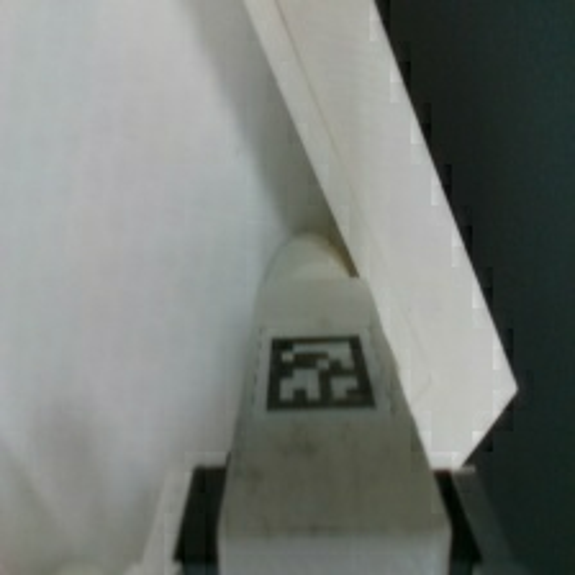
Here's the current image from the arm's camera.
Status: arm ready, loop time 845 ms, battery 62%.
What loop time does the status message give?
The status message gives a loop time of 845 ms.

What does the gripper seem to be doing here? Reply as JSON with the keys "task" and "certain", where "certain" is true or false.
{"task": "reaching toward or touching a pale flat surface beside a raised edge", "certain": false}

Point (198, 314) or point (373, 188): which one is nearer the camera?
Point (373, 188)

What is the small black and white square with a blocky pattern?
It is a printed square marker, like the fiducial tags that cameras use for tracking.

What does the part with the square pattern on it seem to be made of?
Pale, probably hard plastic

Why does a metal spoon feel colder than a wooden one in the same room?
Metal conducts heat away from your hand faster than wood does, so it feels colder even at the same temperature.

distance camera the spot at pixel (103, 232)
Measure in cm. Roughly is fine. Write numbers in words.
Fourteen centimetres

